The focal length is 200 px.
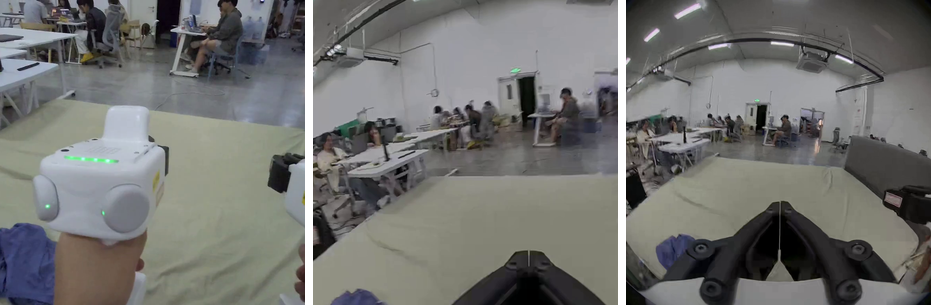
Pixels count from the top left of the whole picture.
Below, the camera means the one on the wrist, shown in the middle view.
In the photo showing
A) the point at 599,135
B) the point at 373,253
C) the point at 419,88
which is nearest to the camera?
the point at 373,253

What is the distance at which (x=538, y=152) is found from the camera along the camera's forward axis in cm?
397.5

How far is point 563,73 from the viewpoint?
595.9cm

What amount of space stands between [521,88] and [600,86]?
113.89 inches

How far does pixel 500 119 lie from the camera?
19.591ft

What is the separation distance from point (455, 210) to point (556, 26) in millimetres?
7297

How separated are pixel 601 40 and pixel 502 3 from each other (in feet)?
12.86

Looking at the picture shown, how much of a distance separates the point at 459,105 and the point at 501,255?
24.850 ft

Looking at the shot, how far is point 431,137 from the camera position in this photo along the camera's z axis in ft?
8.50

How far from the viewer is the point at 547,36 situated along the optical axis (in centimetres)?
586.0

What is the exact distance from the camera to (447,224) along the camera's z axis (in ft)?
3.15

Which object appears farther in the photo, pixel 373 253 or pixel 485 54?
pixel 485 54

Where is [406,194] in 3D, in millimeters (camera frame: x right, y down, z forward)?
(-459, 303, 1479)

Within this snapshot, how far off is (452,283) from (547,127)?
4.39 meters

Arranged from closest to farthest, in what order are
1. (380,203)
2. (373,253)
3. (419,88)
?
(373,253)
(380,203)
(419,88)

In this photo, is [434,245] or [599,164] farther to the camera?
[599,164]

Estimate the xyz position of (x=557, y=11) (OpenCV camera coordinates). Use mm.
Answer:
(2860, -5214, 5456)

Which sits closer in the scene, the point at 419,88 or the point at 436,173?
the point at 436,173

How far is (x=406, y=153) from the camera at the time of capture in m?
1.72

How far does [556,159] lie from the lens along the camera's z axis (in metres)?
3.30

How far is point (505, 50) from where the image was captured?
661.8 cm

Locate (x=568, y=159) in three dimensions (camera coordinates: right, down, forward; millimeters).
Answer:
(1854, 110, 3233)

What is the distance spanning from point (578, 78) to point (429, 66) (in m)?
5.96
